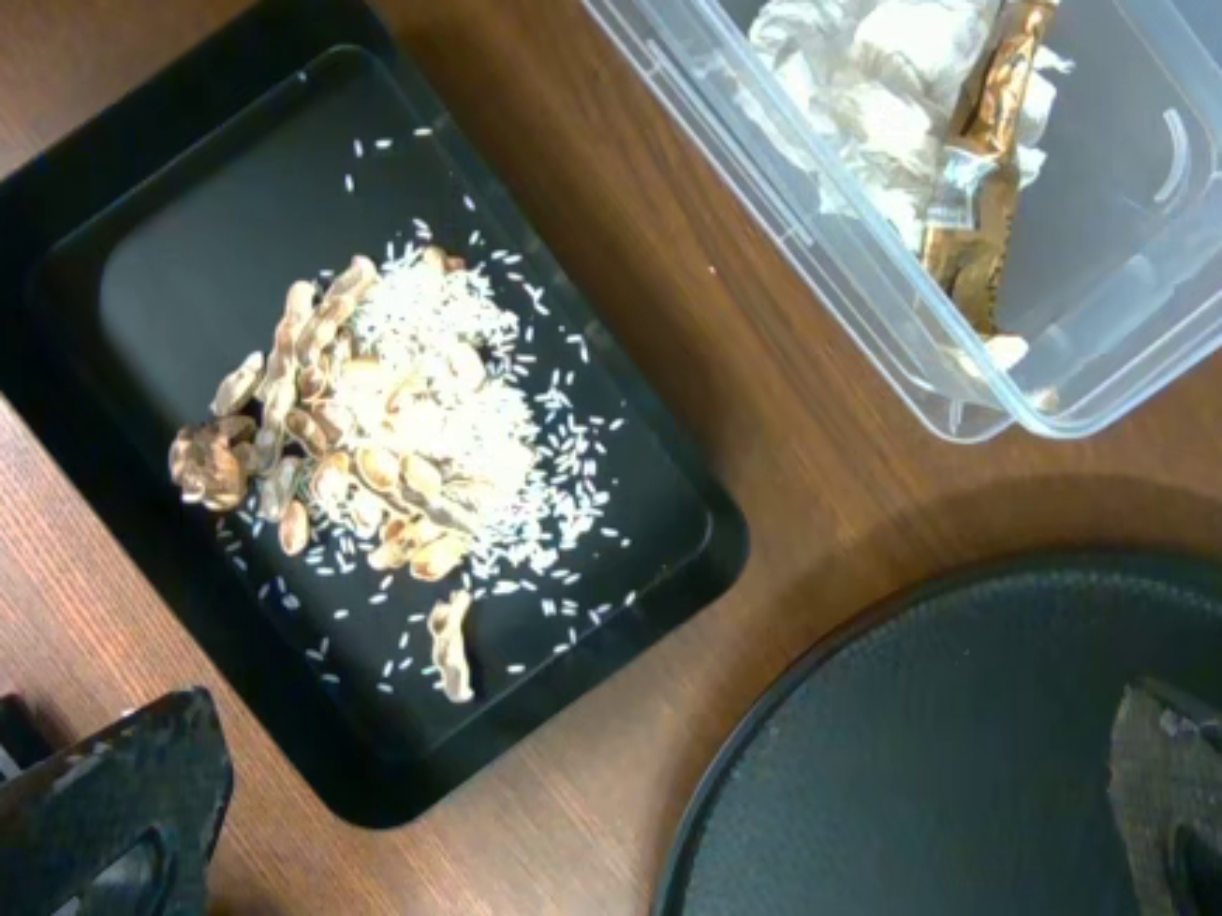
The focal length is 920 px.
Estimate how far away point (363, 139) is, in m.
0.363
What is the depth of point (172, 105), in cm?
34.1
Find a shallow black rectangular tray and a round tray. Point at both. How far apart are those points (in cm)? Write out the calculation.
Shallow black rectangular tray: pixel (116, 268), depth ≈ 35.8 cm
Round tray: pixel (903, 788), depth ≈ 38.6 cm
Gap in the image plane ≈ 38.5 cm
Depth gap = 38.6 - 35.8 = 2.8 cm
Straight-line distance = sqrt(gap in the image plane^2 + depth gap^2) = sqrt(38.5^2 + 2.8^2) = 38.6 cm
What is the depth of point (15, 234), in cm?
34.3
